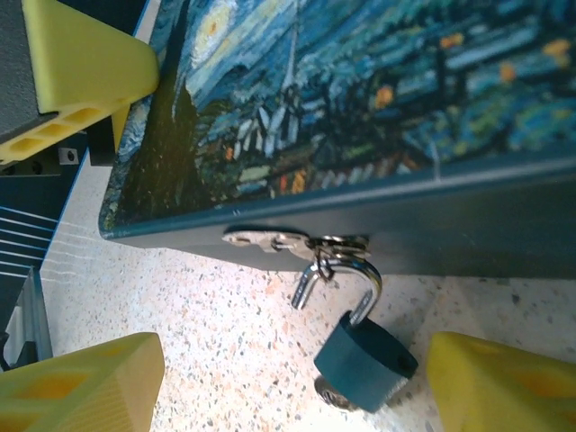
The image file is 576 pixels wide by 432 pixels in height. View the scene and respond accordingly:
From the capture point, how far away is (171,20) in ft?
0.438

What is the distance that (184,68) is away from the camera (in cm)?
11.0

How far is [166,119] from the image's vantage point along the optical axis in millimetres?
109

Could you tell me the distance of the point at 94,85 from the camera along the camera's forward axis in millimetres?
110

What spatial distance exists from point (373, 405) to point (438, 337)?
2.7 cm

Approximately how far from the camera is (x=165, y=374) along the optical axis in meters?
0.206

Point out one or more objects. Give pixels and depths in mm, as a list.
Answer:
- small metal hasp (266, 241): 77 mm

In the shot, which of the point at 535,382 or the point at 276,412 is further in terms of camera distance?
the point at 276,412

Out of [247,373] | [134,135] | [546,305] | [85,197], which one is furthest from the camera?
[85,197]

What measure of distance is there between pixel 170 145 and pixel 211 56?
27 mm

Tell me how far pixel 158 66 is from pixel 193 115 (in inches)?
1.96

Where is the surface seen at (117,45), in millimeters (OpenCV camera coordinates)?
(-56, -57, 114)

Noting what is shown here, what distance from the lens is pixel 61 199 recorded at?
0.615m

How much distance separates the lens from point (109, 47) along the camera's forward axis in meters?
0.112

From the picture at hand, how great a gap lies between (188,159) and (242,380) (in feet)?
0.371

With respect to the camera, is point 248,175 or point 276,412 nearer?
point 248,175

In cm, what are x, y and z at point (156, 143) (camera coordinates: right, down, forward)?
(-4.2, -2.4, 11.0)

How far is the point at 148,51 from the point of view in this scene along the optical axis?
0.121 meters
